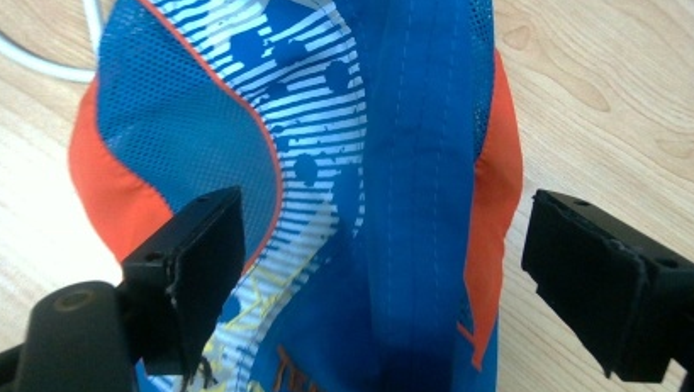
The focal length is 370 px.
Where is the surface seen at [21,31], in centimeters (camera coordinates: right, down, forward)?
(-14.3, -7.2, 16.1)

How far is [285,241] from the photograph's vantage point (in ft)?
0.439

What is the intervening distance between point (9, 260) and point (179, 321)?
142 mm

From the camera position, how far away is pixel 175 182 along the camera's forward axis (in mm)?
131

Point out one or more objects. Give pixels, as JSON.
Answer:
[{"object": "cap", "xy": [387, 160]}]

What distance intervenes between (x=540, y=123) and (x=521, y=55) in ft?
0.116

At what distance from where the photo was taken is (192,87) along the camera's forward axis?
0.458 ft

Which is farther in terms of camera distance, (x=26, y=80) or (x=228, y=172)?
(x=26, y=80)

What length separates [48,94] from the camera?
0.159m

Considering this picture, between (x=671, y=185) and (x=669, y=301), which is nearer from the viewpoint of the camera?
(x=669, y=301)

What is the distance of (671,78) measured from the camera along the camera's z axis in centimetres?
18.9

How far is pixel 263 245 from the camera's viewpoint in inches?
5.11

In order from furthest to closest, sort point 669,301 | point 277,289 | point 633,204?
point 633,204 → point 277,289 → point 669,301

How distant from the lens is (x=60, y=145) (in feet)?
0.519

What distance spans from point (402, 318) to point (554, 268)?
0.040 metres

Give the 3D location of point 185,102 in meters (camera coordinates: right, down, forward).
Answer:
(-0.060, -0.035, 0.136)

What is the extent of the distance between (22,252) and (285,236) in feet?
0.379

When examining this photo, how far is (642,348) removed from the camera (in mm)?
66
